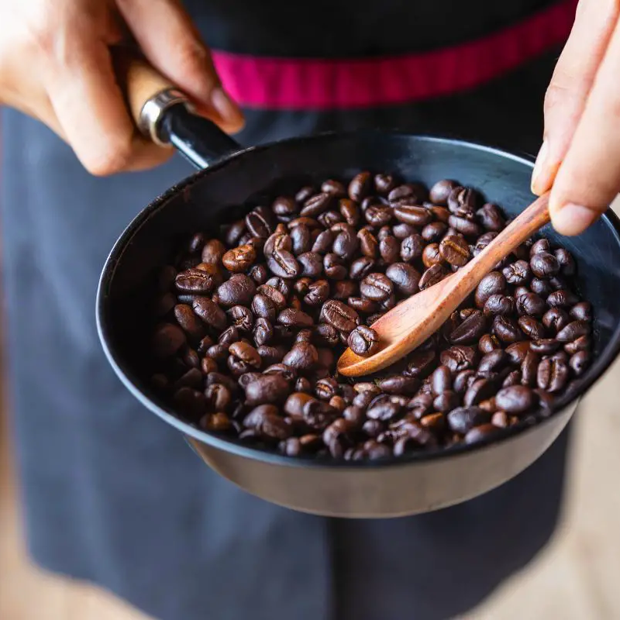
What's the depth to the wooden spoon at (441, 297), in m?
0.427 m
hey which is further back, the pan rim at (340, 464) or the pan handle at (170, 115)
the pan handle
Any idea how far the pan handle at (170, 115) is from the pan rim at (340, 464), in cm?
14.6 cm
